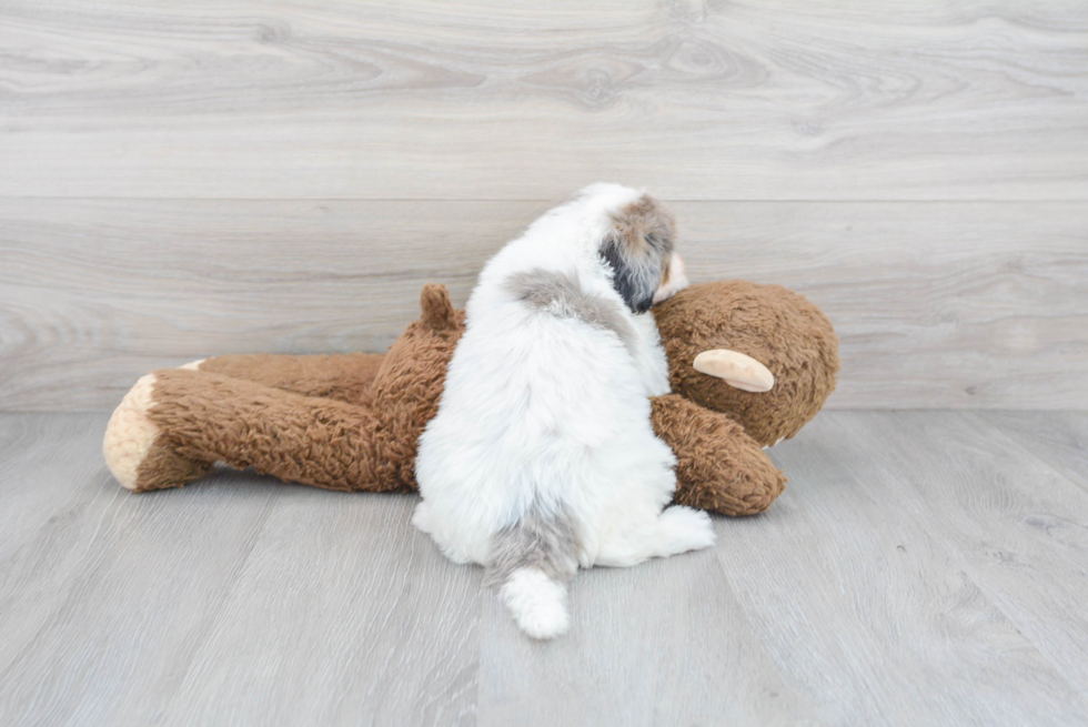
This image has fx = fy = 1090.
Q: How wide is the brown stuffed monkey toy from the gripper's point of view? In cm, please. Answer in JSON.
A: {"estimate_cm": 13.6}
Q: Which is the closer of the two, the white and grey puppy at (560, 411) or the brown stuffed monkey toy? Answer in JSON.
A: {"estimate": "white and grey puppy"}
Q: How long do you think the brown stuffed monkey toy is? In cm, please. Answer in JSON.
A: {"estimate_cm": 49.3}
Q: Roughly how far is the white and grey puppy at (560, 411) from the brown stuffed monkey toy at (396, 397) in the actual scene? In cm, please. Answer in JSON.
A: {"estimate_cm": 14.6}
